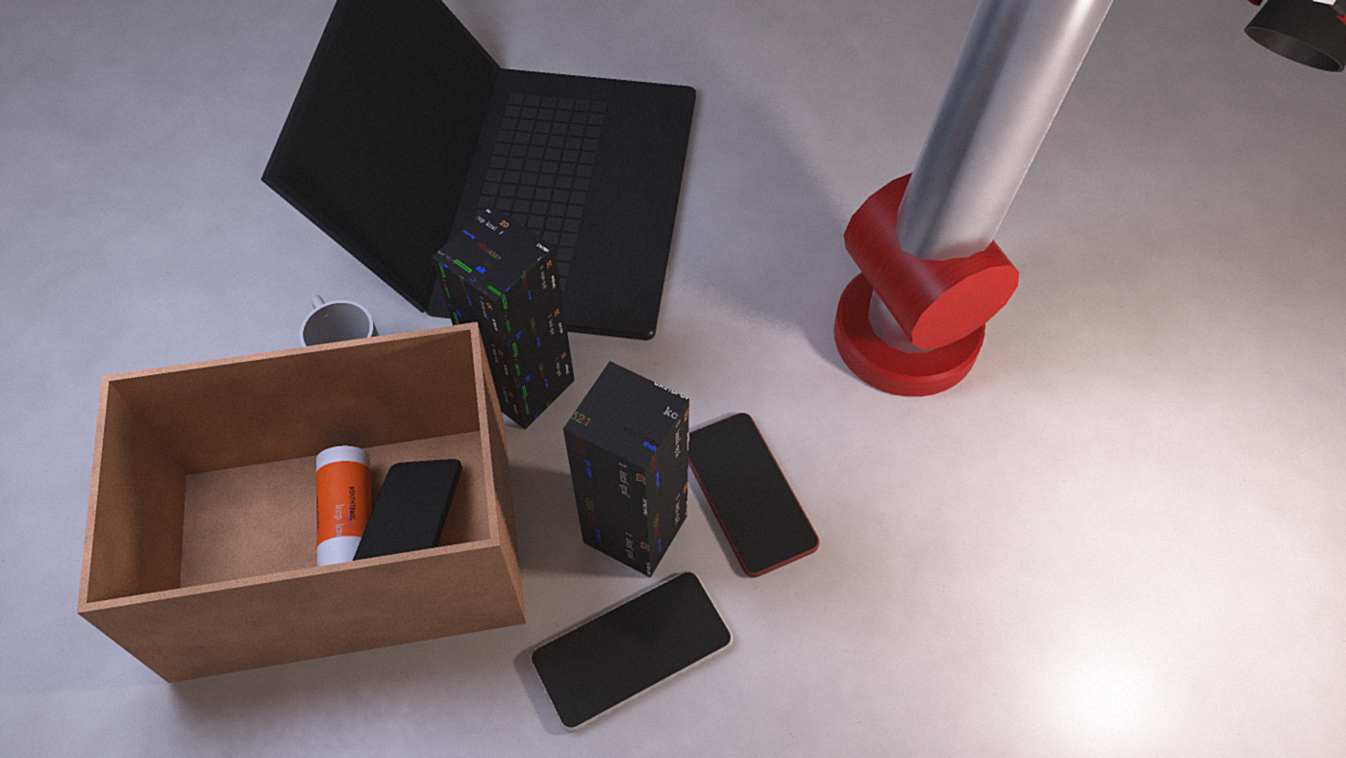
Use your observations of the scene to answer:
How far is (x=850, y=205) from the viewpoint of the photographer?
121.5 centimetres

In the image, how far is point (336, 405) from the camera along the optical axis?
991mm

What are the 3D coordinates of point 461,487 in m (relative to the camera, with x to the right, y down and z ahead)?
(-0.194, 0.099, 1.039)

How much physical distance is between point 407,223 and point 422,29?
22.7 centimetres

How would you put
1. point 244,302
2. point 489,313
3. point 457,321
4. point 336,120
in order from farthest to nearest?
1. point 244,302
2. point 336,120
3. point 457,321
4. point 489,313

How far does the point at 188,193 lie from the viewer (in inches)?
48.27

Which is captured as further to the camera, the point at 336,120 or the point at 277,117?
the point at 277,117

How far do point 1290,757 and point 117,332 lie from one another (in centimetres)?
113.0

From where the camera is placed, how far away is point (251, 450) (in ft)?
3.378

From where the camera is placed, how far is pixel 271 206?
1217mm

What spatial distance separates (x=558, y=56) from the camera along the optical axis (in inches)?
52.51

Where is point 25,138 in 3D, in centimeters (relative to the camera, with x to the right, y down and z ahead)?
(-72.3, -26.8, 126.8)

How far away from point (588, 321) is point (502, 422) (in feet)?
0.467

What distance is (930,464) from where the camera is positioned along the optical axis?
1053 millimetres

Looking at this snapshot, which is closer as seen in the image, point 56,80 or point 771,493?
point 771,493

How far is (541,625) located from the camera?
974 mm

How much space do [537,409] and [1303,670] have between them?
2.297ft
